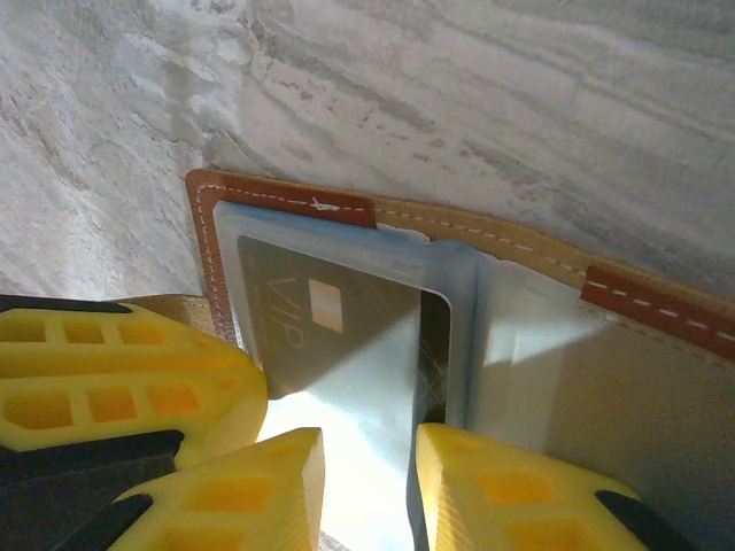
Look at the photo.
Tell me the distance between the camera and point column 362, row 188. Answer: around 9.2 cm
farther from camera: point column 101, row 239 than point column 381, row 344? Reply YES or NO. Answer: YES
how far away is point column 472, row 424 from the camera in this shot Answer: around 9.1 cm
Guess how far point column 152, row 313 is from the lens. Answer: around 12.3 cm
